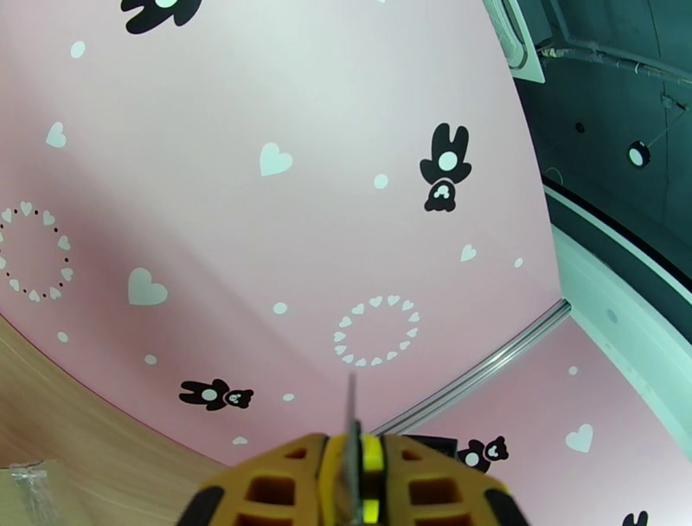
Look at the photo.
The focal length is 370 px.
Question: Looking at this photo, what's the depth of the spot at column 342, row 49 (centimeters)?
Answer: ~39.9 centimeters

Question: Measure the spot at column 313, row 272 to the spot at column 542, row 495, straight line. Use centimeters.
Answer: ~66.4 centimeters

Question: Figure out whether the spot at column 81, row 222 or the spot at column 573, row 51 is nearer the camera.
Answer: the spot at column 81, row 222

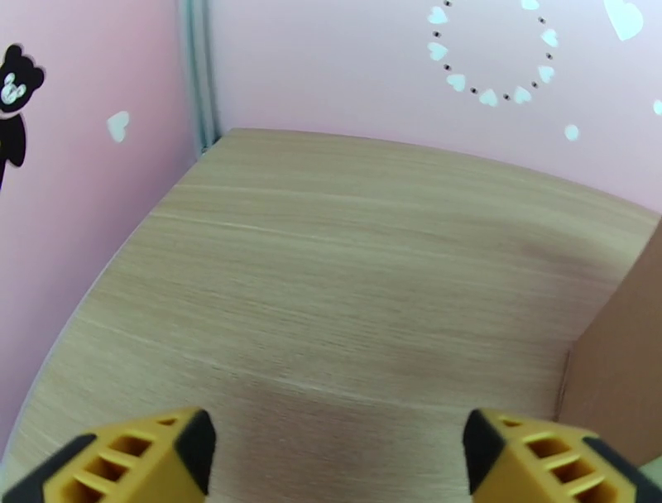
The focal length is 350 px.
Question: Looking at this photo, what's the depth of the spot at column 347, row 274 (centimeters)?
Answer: ~25.5 centimeters

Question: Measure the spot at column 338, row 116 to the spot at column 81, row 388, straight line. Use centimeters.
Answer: ~41.1 centimeters

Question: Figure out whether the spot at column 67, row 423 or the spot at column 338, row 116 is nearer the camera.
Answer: the spot at column 67, row 423

